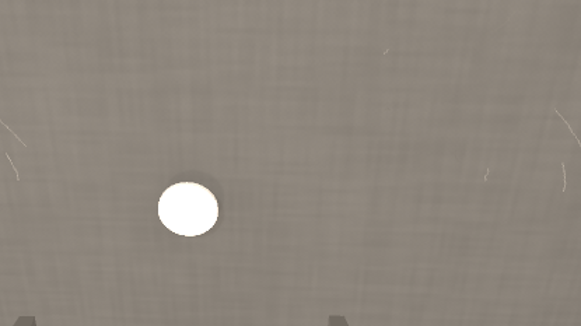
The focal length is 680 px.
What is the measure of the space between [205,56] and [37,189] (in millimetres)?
67

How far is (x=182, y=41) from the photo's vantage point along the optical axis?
7.09 inches

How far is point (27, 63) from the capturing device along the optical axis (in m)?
0.18

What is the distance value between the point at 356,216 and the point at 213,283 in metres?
0.05

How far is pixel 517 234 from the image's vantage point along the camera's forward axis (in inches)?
8.33

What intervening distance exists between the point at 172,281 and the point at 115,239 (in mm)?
23

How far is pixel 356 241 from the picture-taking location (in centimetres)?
21.2

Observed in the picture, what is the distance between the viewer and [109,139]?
193 millimetres

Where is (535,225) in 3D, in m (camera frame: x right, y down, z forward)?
(0.073, 0.019, 0.210)

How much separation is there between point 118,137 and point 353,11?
0.07 meters

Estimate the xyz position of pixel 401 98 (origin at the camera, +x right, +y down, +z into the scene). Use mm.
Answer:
(30, -18, 189)

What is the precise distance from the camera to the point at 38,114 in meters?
0.19

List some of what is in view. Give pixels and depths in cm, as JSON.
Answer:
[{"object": "coin", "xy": [188, 209], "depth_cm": 20.3}]

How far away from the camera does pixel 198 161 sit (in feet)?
0.65

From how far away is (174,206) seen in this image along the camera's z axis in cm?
20.2
